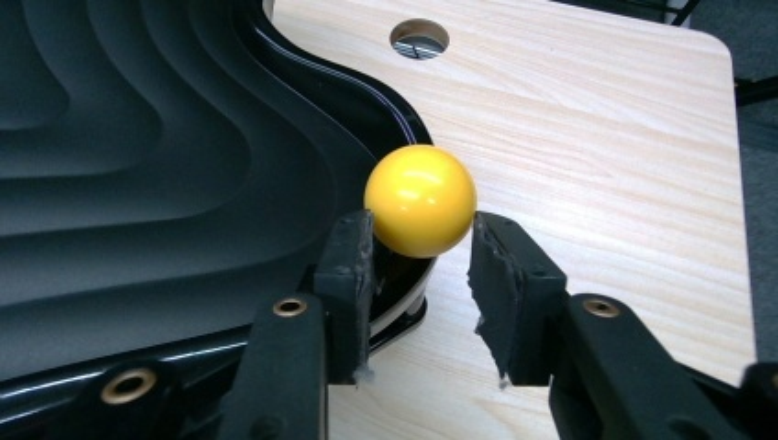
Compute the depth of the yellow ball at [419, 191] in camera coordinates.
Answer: 11 cm
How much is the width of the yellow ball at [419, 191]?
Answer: 4 cm
